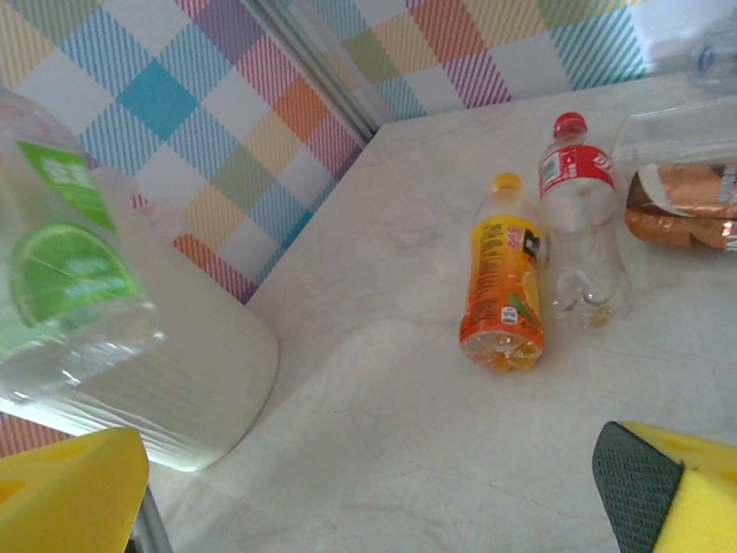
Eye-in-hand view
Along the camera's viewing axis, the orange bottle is 35.5 cm out.
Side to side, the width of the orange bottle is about 5.5 cm.
